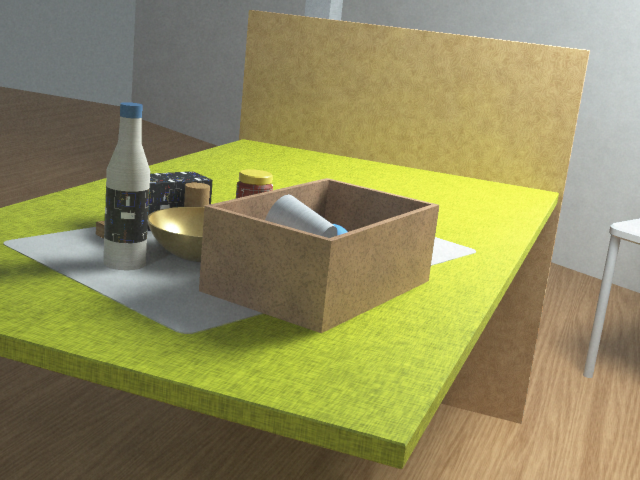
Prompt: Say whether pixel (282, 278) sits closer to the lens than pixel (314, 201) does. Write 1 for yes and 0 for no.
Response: 1

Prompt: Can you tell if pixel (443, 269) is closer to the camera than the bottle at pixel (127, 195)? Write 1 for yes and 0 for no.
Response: 0

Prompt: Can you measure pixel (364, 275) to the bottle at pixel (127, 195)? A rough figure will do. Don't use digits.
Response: Thirty-five centimetres

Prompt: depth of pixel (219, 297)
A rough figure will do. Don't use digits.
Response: One hundred nineteen centimetres

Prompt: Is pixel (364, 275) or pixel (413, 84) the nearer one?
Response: Pixel (364, 275)

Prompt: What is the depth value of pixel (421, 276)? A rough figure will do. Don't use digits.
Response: One hundred thirty-two centimetres

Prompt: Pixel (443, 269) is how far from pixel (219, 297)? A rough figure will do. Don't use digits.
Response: Forty-one centimetres

